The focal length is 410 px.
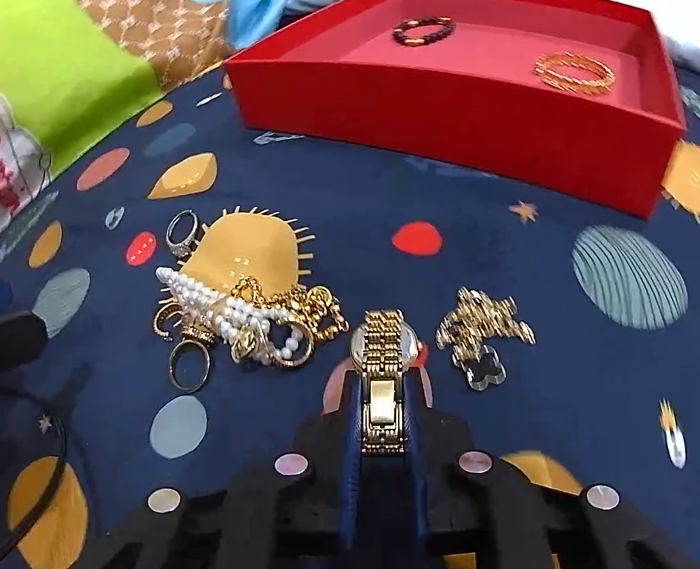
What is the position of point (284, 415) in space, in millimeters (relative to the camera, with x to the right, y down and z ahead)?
(-21, 42, 128)

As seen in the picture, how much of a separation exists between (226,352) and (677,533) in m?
0.165

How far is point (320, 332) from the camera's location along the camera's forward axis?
145 millimetres

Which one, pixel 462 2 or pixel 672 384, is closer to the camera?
pixel 672 384

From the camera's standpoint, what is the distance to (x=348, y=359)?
0.450ft

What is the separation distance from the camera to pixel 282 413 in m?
0.129

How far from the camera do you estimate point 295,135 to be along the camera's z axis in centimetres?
23.0

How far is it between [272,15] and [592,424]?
49.6cm

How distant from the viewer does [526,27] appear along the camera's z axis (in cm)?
29.4

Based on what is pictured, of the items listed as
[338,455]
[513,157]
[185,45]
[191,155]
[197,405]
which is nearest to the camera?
[338,455]

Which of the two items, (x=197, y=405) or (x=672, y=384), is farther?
(x=197, y=405)

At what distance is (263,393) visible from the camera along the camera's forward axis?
0.135 m

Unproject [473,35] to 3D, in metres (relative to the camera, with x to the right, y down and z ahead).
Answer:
(0.103, -0.218, 0.302)

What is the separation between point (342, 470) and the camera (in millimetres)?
79

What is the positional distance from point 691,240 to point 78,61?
477mm

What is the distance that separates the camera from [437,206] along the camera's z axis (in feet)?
0.560

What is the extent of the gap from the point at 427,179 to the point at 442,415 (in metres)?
0.118

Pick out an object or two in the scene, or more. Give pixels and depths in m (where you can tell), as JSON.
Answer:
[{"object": "silver ring", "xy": [183, 230]}, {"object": "dark clover charm", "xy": [484, 369], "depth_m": 0.124}, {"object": "gold ring", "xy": [190, 365]}, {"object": "red box", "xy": [448, 128], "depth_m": 0.170}, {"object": "gold bangle", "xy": [574, 71]}, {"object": "dark bead bracelet", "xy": [421, 31]}]
